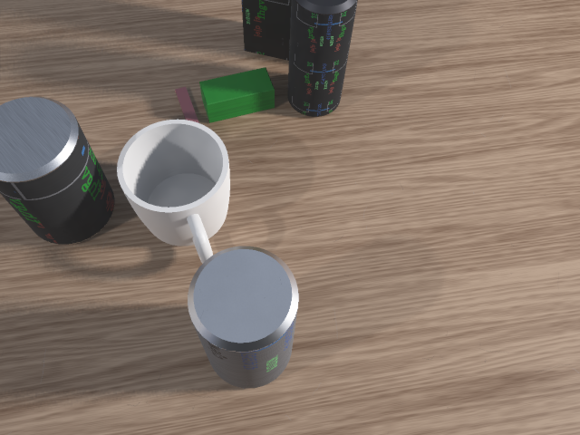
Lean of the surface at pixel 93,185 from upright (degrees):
0 deg
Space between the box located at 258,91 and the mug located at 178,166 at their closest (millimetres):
55 mm
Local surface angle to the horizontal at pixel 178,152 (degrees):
85 deg
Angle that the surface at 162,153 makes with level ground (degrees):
86 deg
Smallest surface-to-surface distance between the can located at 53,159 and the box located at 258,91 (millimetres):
111 mm
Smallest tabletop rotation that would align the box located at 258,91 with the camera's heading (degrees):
69 deg
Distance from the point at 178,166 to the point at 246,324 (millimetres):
216 mm
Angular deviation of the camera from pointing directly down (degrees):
28 deg
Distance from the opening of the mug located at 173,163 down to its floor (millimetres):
67 mm
